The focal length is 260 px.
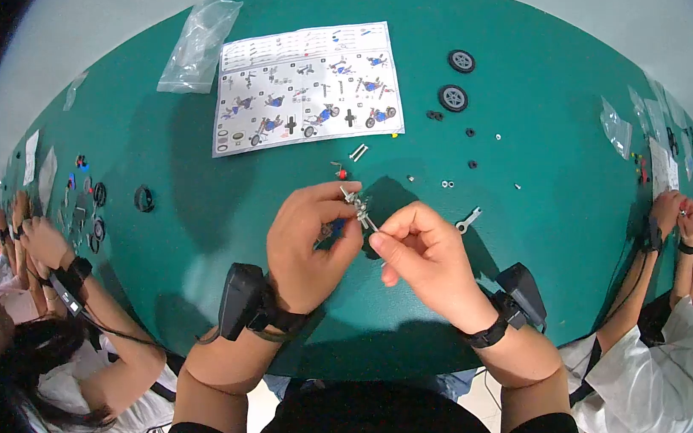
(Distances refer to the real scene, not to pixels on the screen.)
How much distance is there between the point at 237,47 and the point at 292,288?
0.32m

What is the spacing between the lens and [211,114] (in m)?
0.29

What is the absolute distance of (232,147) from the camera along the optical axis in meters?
0.28

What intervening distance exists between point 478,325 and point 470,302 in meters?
0.03

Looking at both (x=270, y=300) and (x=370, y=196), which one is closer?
(x=270, y=300)

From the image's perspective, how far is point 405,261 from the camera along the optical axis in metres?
0.21

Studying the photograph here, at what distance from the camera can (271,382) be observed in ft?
1.42

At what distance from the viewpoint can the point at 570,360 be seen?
1.252ft

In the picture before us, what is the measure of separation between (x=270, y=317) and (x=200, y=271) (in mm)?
142

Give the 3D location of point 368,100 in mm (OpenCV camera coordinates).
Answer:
(24, -135, 284)

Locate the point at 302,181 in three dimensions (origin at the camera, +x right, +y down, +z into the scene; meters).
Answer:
(-0.049, -0.038, 0.284)

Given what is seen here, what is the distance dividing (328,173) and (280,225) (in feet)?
0.34

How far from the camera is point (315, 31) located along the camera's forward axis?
28.5 centimetres

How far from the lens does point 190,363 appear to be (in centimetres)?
23.9

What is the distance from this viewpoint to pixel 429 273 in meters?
0.20

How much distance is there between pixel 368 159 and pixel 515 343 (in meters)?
0.26

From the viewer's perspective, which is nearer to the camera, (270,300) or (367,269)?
(270,300)

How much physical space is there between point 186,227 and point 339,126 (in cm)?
22.8

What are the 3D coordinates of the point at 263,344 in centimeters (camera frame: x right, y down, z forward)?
(-9.2, 13.6, 24.6)

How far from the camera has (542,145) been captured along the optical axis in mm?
271
